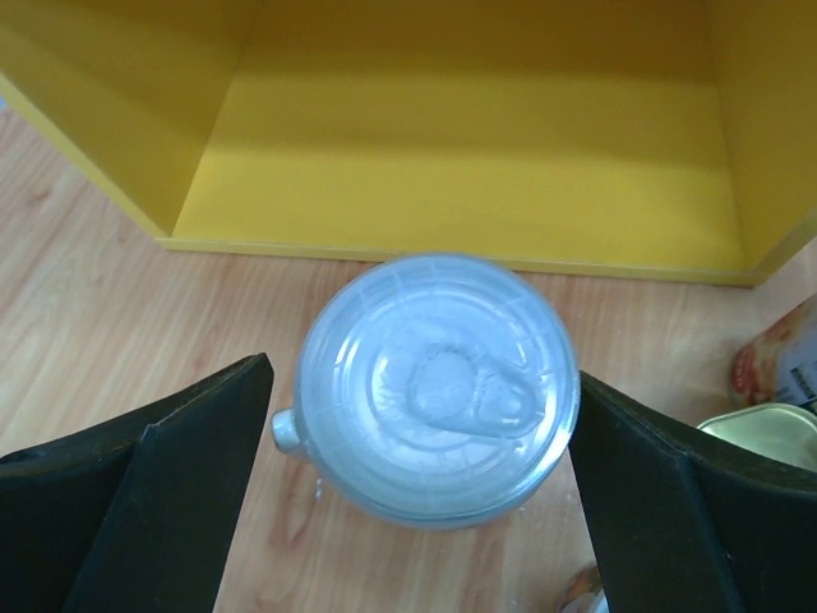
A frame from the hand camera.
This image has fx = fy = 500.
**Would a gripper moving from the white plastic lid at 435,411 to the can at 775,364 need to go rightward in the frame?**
yes

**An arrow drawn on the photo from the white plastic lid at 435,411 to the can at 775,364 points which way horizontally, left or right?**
right

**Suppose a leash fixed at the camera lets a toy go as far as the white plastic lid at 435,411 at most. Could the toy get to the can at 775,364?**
no

